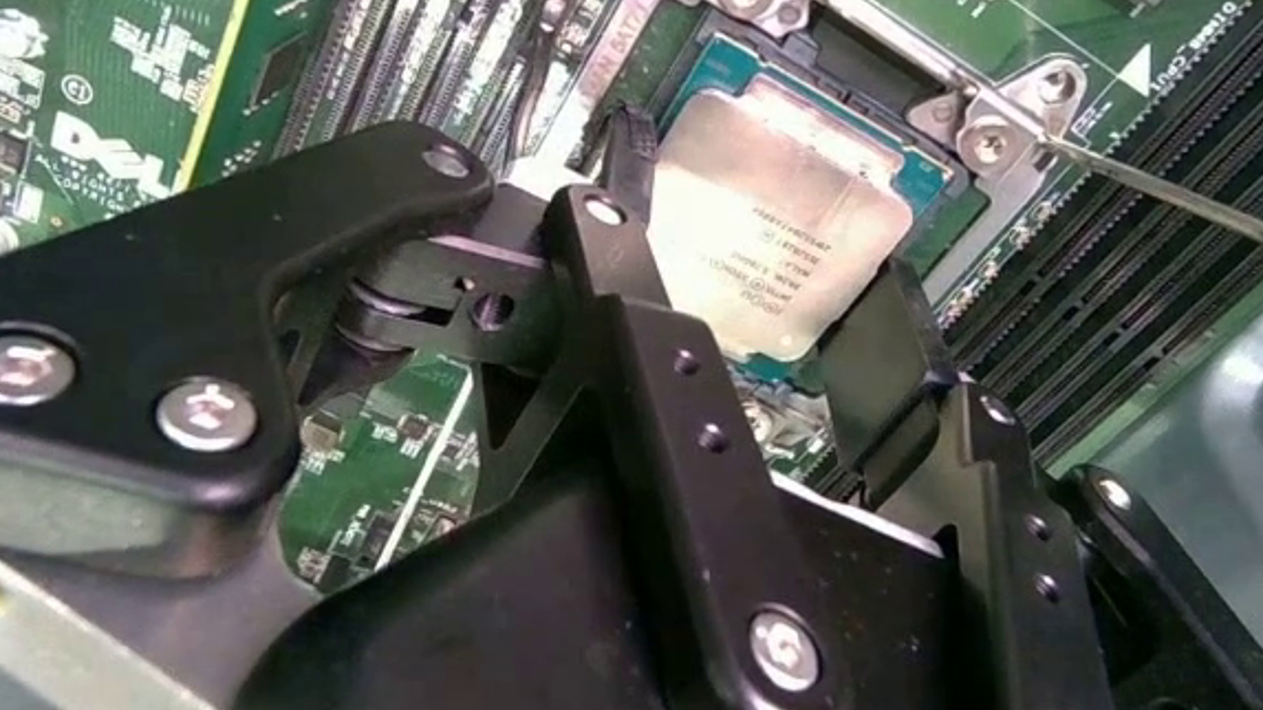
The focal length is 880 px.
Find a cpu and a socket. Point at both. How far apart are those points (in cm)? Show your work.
Cpu: at (770, 239), depth ≈ 14.5 cm
Socket: at (931, 186), depth ≈ 14.7 cm
Difference in the image plane ≈ 2.9 cm
Depth difference = 14.7 - 14.5 = 0.2 cm
Straight-line distance = √(difference in the image plane² + depth difference²) = √(2.9² + 0.2²) = 2.9 cm
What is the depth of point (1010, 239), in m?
0.154
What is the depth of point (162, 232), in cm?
7.8
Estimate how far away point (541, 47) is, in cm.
13.9
